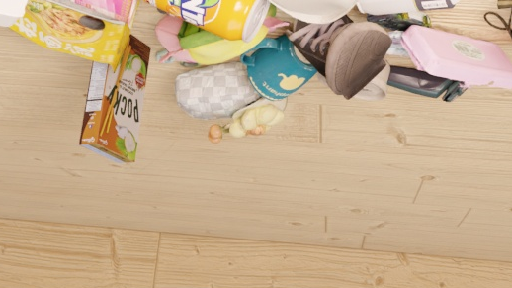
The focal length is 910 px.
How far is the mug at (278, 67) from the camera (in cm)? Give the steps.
Opposite edges: (253, 86), (297, 52)
Actual size ≈ 8.0 cm
Size in pixels = √((297 − 253)² + (86 − 52)²) = 56 px
Distance from the camera = focal length × actual size ÷ size in pixels = 910 × 8.0 ÷ 56 = 130.0 cm
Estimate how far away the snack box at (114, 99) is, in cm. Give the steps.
Opposite edges: (132, 34), (113, 159)
Actual size ≈ 19.0 cm
Size in pixels = √((132 − 113)² + (159 − 34)²) = 126 px
Distance from the camera = focal length × actual size ÷ size in pixels = 910 × 19.0 ÷ 126 = 137.2 cm
